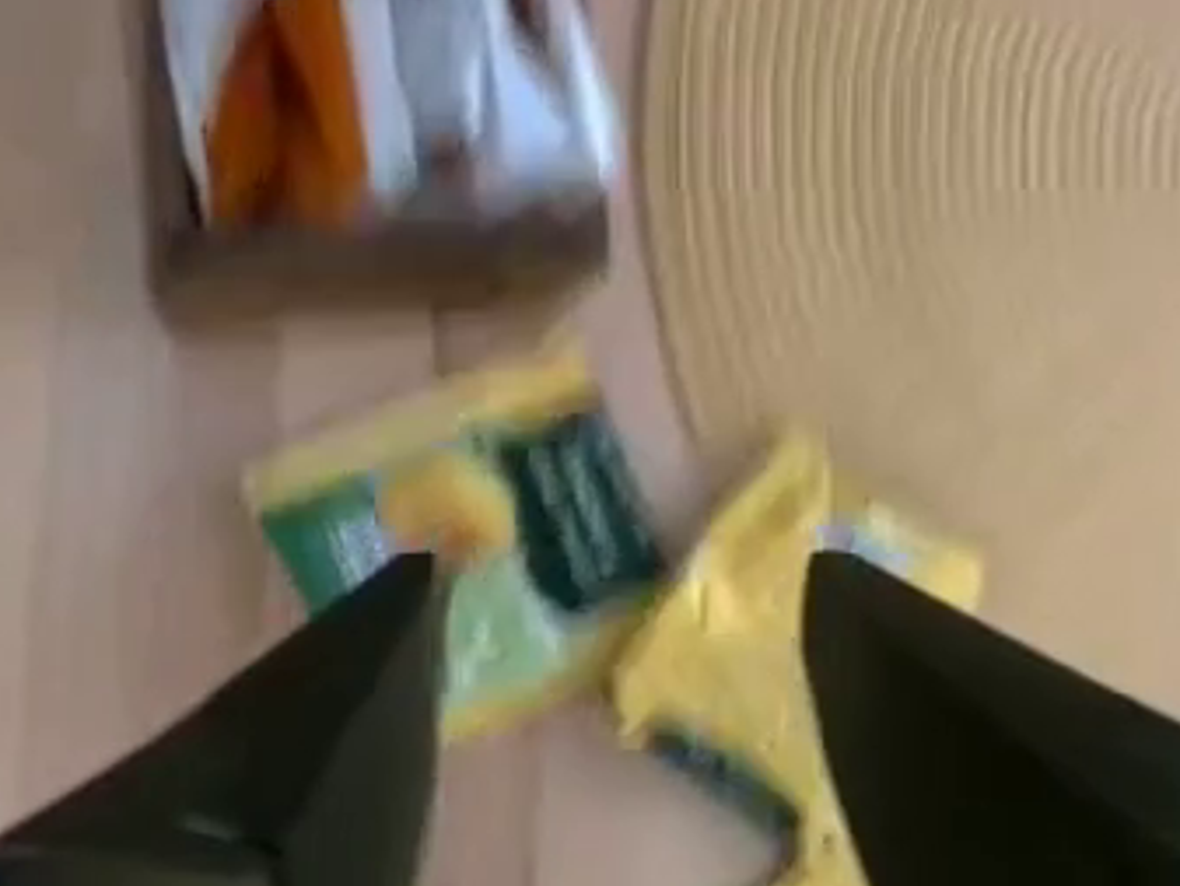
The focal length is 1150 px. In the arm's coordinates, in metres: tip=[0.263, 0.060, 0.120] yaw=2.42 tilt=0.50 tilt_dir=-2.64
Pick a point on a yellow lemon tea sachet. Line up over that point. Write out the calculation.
Yellow lemon tea sachet: at (477, 474)
Spot straight below the gripper: (472, 580)
Gap right in the picture ≈ 0.001 m
Gap up in the picture ≈ 0.022 m
Picture right, in the arm's axes = (cos(yaw), sin(yaw)) = (cos(2.42), sin(2.42)) = (-0.751, 0.661)
Picture up, in the arm's axes = (-sin(yaw), cos(yaw)) = (-0.661, -0.751)
Move = gap right × picture right + gap up × picture up = 0.001 × (-0.751, 0.661) + 0.022 × (-0.661, -0.751) = (-0.015, -0.016) m
Goal = tip + move = (0.263, 0.060) + (-0.015, -0.016) = (0.248, 0.044) m
Length of the move = √((-0.015)² + (-0.016)²) = 0.022 m
Lined up already (within 0.02 m)? 0.022 ≥ 0.02, so no
